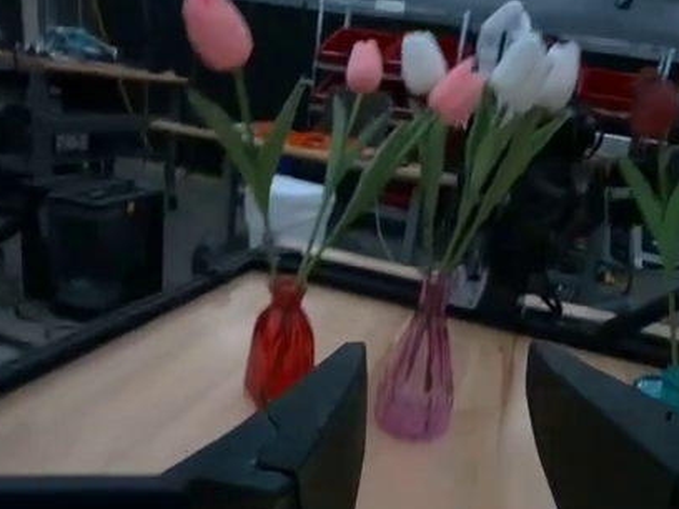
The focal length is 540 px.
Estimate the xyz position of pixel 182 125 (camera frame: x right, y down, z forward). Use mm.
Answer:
(-879, -729, 3218)

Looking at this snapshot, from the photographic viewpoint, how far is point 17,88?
3575 millimetres

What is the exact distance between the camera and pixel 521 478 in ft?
1.34

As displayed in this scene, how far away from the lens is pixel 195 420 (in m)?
0.45

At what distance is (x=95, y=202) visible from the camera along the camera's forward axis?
2.31m

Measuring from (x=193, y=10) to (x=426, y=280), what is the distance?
0.25 metres

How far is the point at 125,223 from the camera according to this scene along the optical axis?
243.3 centimetres

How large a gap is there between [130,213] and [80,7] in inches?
124.09

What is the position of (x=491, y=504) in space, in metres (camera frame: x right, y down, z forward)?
(0.112, 0.184, 0.376)

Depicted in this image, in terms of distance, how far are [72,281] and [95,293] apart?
0.12 meters

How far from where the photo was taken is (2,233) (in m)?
2.64

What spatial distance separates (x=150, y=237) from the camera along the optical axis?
8.566 ft

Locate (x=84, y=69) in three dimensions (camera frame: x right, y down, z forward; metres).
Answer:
(-1.510, -1.106, 3.459)

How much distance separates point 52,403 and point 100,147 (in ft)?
12.88

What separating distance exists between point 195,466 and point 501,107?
1.108 ft

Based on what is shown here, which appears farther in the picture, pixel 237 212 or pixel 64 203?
pixel 237 212

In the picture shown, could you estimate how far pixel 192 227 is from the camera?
3853 millimetres

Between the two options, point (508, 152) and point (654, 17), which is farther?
point (654, 17)

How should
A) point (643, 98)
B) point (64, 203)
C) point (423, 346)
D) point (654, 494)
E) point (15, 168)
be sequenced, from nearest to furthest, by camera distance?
1. point (654, 494)
2. point (643, 98)
3. point (423, 346)
4. point (64, 203)
5. point (15, 168)

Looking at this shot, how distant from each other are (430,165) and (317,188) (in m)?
2.30

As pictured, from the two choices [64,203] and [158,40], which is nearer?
[64,203]

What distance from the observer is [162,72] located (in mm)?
4084

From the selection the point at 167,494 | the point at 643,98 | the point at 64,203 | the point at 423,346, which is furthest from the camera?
the point at 64,203
